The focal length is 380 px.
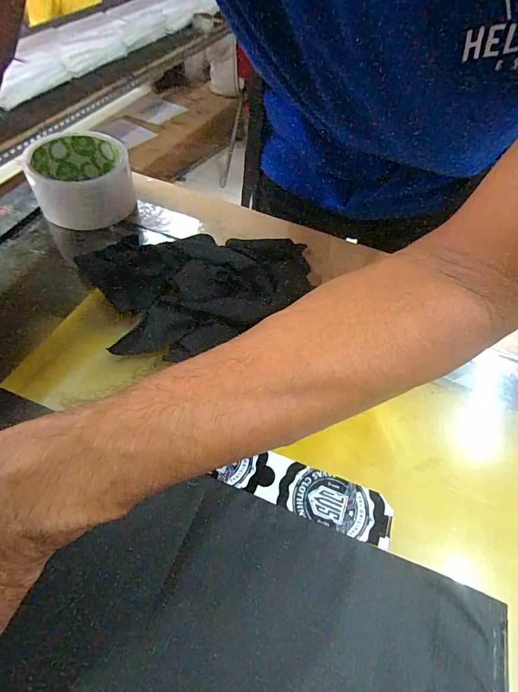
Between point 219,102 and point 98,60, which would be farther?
point 219,102

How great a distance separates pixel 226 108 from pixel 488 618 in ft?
7.981

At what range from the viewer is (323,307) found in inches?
7.67

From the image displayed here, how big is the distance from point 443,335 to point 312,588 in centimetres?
15.3

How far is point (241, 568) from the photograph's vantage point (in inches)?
8.42

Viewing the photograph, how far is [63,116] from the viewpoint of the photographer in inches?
46.52

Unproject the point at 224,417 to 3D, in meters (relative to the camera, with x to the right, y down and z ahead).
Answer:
(-0.015, 0.032, 0.171)

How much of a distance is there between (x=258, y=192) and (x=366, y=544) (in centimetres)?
48.2

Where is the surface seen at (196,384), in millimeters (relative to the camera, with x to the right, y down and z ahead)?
(-28, 17, 174)

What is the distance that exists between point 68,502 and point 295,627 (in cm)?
13.6

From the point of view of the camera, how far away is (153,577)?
0.204 meters

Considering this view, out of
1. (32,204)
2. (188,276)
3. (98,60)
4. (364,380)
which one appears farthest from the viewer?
(98,60)

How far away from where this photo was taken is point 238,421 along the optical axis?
0.172 meters

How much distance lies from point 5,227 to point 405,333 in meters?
0.368

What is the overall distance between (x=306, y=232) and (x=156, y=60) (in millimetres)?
1577

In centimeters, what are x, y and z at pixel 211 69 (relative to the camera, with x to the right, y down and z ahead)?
(-27.9, -161.6, 224.0)

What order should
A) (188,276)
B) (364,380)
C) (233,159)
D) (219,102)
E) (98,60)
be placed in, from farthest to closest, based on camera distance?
1. (219,102)
2. (233,159)
3. (98,60)
4. (188,276)
5. (364,380)

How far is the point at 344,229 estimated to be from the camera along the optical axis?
516 mm

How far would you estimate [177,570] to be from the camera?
0.208 meters

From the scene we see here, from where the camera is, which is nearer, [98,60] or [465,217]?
[465,217]

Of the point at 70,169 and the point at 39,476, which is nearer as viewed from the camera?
the point at 39,476

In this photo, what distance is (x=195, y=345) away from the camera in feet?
0.926

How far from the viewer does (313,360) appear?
17.9 cm
